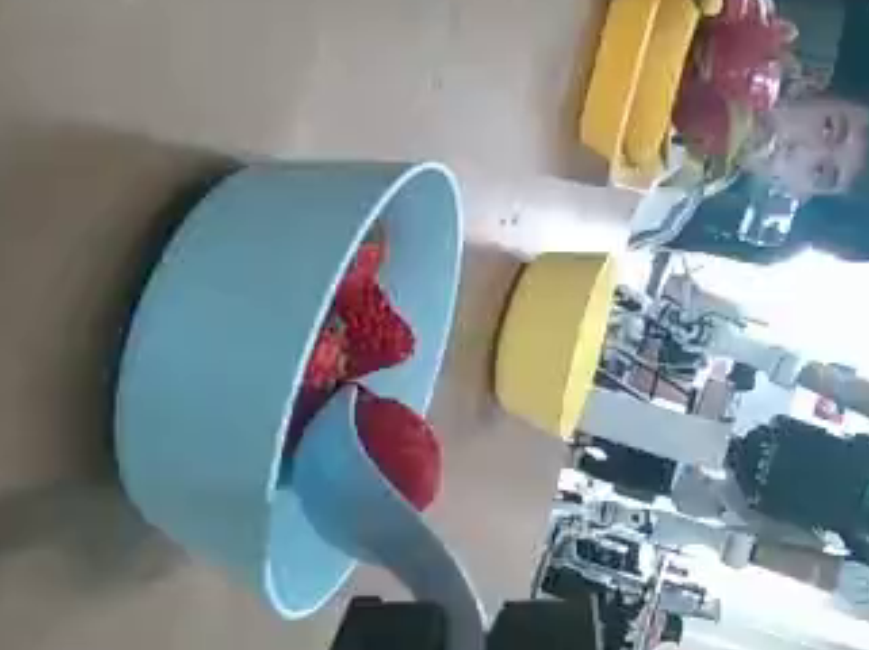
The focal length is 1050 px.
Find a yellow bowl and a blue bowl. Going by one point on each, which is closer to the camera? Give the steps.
Yellow bowl: pixel (559, 312), depth: about 59.0 cm
Blue bowl: pixel (239, 291), depth: about 21.8 cm
Comparison: 21.8 < 59.0
Closer: blue bowl
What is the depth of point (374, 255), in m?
0.28
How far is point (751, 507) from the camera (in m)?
2.55
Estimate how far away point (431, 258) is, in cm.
30.8
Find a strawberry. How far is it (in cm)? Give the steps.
Location: (377, 334)
Edge pixels: (365, 280), (381, 368)
Size in pixels = sqrt((381 - 365)^2 + (368 - 280)^2) = 89 px
Actual size: about 2.5 cm
Distance = focal length * actual size / size in pixels = 1050 * 2.5 / 89 = 29.5 cm
